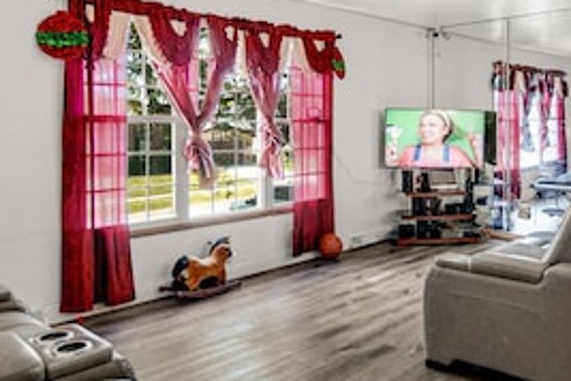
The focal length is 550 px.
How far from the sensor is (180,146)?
4.51 metres

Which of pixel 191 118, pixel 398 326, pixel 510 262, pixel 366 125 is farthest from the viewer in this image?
pixel 366 125

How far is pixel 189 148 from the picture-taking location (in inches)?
175

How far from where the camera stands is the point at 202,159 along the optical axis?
4.49m

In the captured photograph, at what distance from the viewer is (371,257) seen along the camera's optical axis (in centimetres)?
535

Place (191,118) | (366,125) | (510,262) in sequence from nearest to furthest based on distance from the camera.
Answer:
(510,262) < (191,118) < (366,125)

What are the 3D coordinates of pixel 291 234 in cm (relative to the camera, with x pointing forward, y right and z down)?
(518, 11, 38)

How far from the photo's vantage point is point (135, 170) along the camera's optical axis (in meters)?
4.35

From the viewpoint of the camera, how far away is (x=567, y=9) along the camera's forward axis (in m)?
5.06

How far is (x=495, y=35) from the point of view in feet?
21.4

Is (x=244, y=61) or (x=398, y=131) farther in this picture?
(x=398, y=131)

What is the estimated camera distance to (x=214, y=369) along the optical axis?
3.11 metres

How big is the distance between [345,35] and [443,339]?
349cm

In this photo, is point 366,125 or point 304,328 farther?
point 366,125

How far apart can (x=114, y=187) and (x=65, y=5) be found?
1256 mm

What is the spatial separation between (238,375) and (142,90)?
7.60 feet

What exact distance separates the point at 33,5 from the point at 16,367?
2648 millimetres

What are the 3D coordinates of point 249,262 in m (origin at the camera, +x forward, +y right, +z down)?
(4.92, -0.26, 0.59)

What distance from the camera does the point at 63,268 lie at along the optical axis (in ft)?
13.0

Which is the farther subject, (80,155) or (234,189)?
(234,189)

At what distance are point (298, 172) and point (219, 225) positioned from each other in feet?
2.99

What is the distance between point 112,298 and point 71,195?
0.76 metres

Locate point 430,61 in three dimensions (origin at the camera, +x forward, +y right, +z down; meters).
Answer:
(6.31, 1.80, -1.59)
